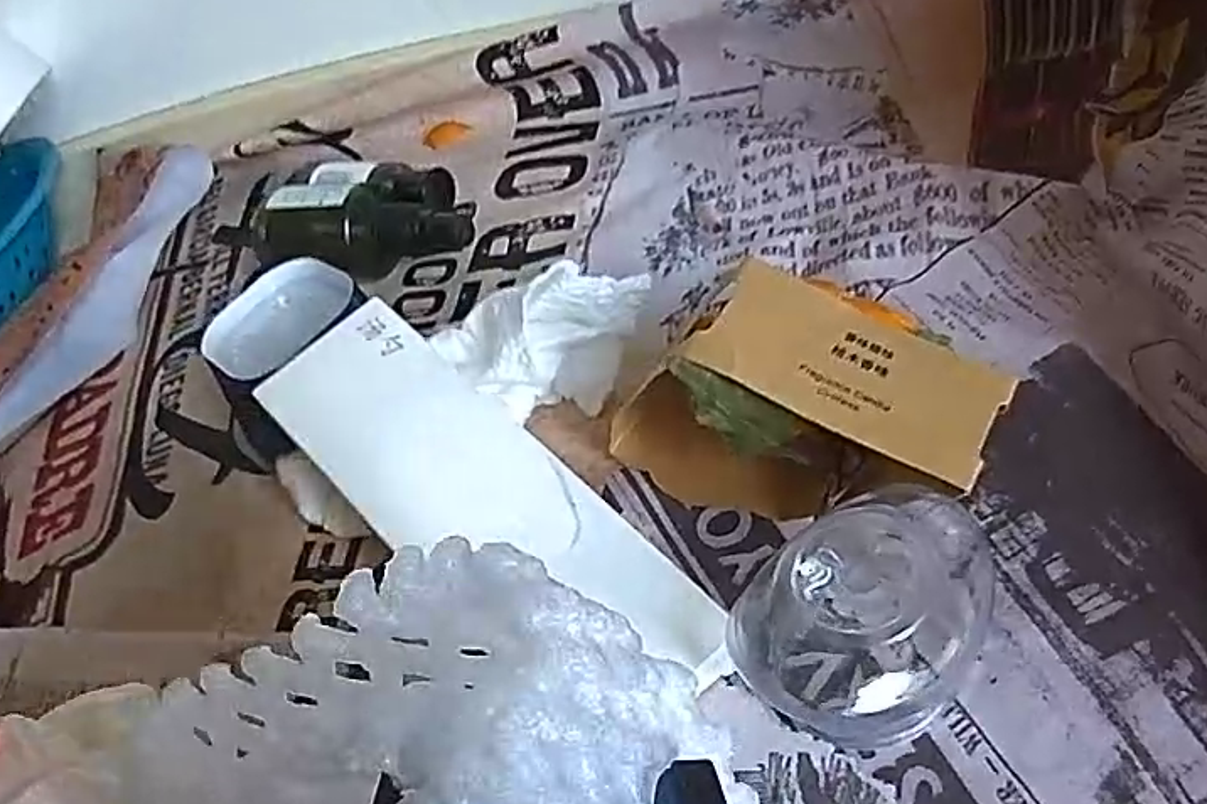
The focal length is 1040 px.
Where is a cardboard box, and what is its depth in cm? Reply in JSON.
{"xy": [794, 339], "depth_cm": 23.9}
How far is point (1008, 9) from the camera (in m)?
0.33
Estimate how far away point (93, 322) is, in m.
0.42
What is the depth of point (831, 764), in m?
0.23
